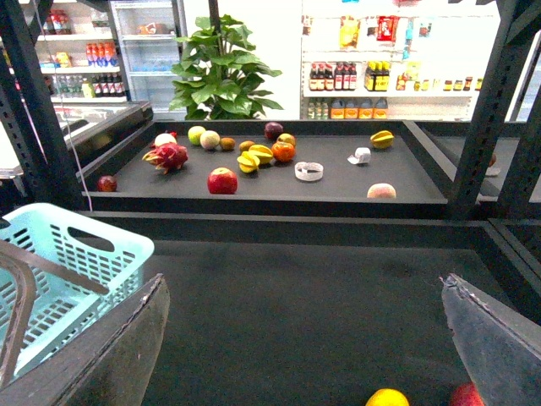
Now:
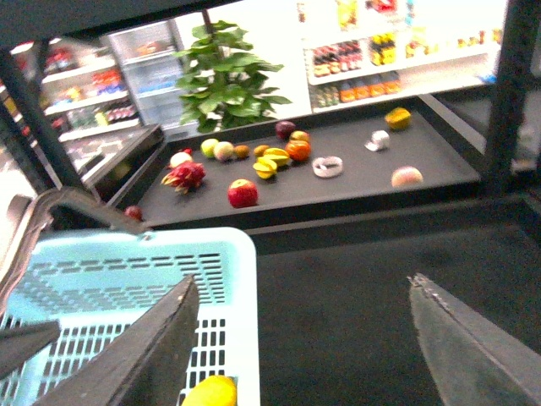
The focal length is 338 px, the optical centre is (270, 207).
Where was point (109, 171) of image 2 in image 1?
[89, 138]
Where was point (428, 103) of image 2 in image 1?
[410, 129]
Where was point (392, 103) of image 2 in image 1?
[378, 125]
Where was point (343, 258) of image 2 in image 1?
[311, 256]
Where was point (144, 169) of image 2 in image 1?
[126, 143]
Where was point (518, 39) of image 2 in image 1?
[499, 77]
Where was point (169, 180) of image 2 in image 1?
[150, 157]
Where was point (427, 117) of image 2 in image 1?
[408, 142]
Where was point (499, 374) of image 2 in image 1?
on the gripper
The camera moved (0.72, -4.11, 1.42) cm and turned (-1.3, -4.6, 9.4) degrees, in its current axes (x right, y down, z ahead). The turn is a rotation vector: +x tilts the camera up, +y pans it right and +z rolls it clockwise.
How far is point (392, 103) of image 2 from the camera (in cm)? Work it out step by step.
Match in image 1: (378, 125)
Lens distortion: small
With the camera's turn undone = (378, 125) rotated by (1.3, 4.6, -9.4) degrees = (393, 95)
Shift in y = 95 - 103 = -8 px, too small to triangulate
Depth ≈ 141.5 cm
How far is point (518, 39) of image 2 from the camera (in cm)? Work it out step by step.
Match in image 1: (499, 77)
Lens distortion: small
With the camera's turn undone = (499, 77) rotated by (1.3, 4.6, -9.4) degrees = (516, 20)
Shift in y = 20 - 39 = -19 px
Pixels from centre = 20 - 207 = -187 px
Depth = (focal length · move down - pixels from centre · move ahead) / shift = (338 · (-4.11) - (-187) · 1.42) / (-19) = (-1389.18 - (-265.54)) / (-19) = -1123.64 / (-19) = 59.1 cm
